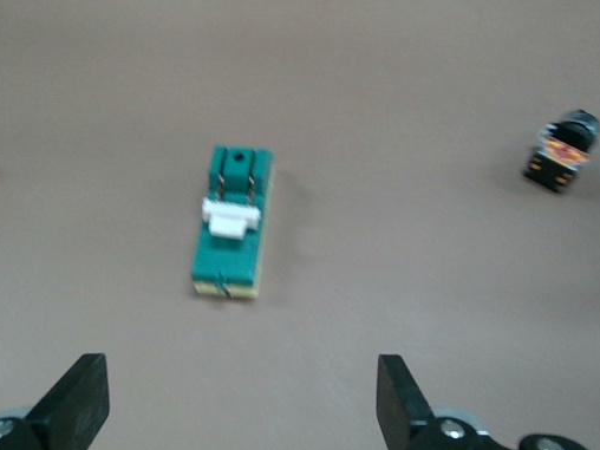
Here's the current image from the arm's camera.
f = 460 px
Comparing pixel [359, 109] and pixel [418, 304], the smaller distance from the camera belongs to pixel [418, 304].
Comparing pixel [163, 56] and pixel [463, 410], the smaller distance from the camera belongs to pixel [463, 410].
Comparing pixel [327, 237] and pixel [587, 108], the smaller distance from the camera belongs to pixel [327, 237].
